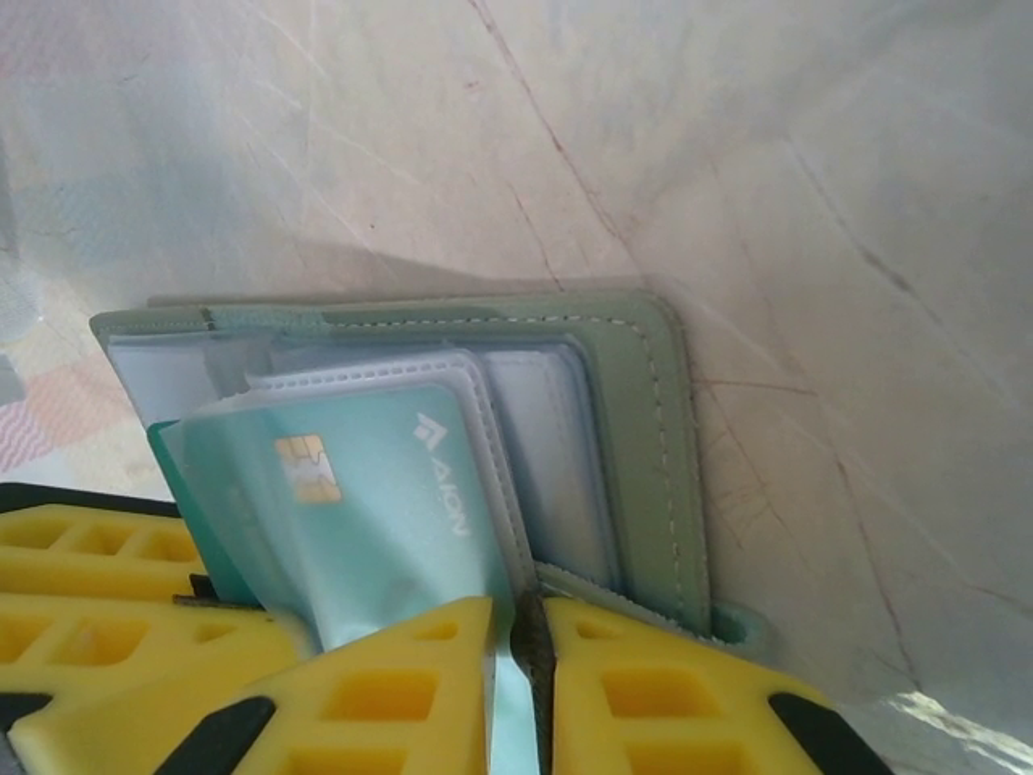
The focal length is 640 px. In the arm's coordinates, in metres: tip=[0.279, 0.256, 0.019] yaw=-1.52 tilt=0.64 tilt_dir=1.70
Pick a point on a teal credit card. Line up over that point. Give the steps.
Teal credit card: pixel (380, 486)
Going straight down, the gripper lands at: (519, 628)
Gap right in the picture ≈ -0.020 m
Gap up in the picture ≈ 0.020 m
Picture right, in the arm's axes = (cos(yaw), sin(yaw)) = (cos(-1.52), sin(-1.52)) = (0.051, -0.999)
Picture up, in the arm's axes = (-sin(yaw), cos(yaw)) = (0.999, 0.051)
Move = gap right * picture right + gap up * picture up = -0.020 * (0.051, -0.999) + 0.020 * (0.999, 0.051) = (0.019, 0.021) m
New position = tip + move = (0.279, 0.256) + (0.019, 0.021) = (0.298, 0.277) m
Length of the move = sqrt(0.019^2 + 0.021^2) = 0.028 m
Lined up to begin with (within 0.02 m)? 0.028 >= 0.02, so no
